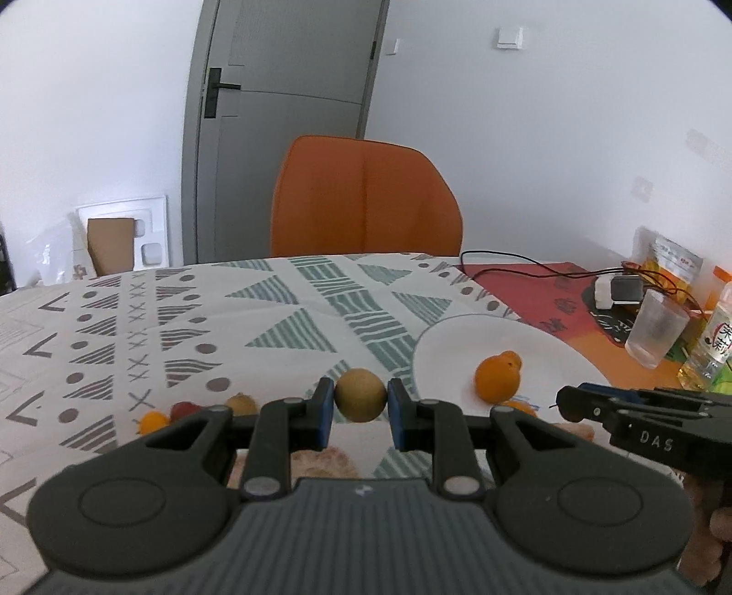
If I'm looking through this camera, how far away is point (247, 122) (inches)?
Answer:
51.0 inches.
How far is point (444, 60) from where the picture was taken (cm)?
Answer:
102.7 centimeters.
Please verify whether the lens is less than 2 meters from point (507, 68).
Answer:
Yes.
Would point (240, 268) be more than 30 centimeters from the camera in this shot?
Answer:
Yes.
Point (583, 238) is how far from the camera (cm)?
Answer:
73.5 centimeters.
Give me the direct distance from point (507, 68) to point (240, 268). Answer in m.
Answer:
1.011 meters.
